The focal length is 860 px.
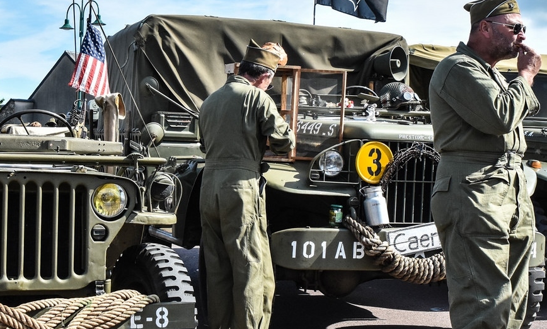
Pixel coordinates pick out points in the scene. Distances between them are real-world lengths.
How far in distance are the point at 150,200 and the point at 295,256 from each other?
114 cm

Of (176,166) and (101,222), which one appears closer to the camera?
(101,222)

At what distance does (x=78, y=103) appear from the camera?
31.0ft

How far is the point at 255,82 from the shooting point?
5.59 meters

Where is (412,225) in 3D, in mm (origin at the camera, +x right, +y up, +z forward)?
(948, -413, 5907)

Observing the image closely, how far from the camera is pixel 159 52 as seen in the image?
7.72 meters

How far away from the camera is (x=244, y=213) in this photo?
528cm

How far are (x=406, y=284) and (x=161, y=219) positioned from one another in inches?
190

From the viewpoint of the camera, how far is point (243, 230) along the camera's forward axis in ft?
17.3

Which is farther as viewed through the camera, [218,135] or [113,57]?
[113,57]

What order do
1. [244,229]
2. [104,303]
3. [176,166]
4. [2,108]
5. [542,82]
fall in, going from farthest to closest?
1. [2,108]
2. [542,82]
3. [176,166]
4. [244,229]
5. [104,303]

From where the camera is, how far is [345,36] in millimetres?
8258

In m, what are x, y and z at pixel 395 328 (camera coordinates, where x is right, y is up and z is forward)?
(0.92, -1.23, 6.56)

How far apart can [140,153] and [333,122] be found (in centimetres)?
177

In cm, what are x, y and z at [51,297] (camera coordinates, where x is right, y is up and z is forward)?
(-111, -67, 436)

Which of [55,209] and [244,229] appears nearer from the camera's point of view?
[55,209]

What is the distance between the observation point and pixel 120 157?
4819 mm

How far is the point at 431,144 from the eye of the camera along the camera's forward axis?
6.10 meters

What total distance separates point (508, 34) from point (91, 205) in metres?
2.19

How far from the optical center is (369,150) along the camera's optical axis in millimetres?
5944

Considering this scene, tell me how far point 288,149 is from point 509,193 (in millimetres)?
1757

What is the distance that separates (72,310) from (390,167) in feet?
8.80

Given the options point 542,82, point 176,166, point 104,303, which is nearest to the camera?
point 104,303
